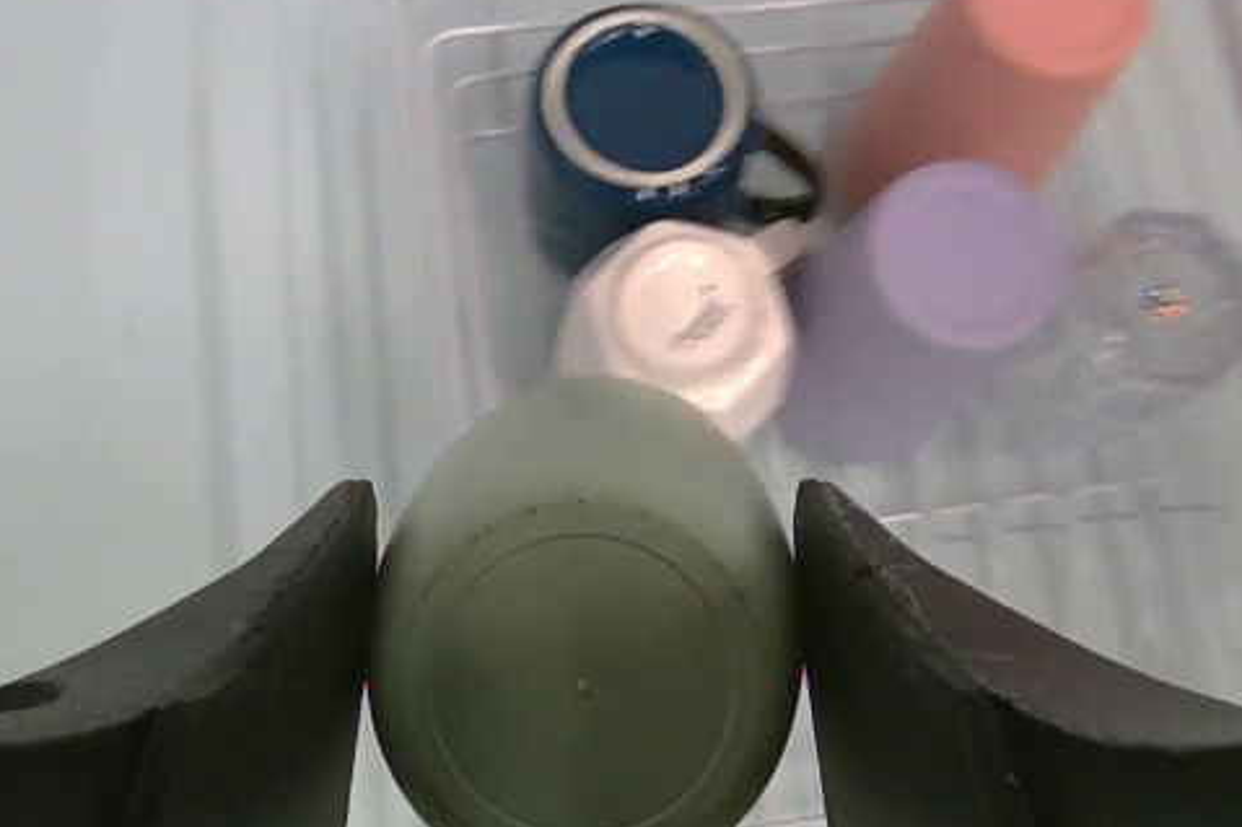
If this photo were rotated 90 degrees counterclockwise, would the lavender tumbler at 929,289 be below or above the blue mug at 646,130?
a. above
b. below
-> a.
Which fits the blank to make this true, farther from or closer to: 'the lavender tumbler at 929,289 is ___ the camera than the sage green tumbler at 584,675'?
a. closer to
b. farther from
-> b.
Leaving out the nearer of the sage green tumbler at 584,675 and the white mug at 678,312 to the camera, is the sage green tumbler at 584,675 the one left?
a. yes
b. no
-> b.
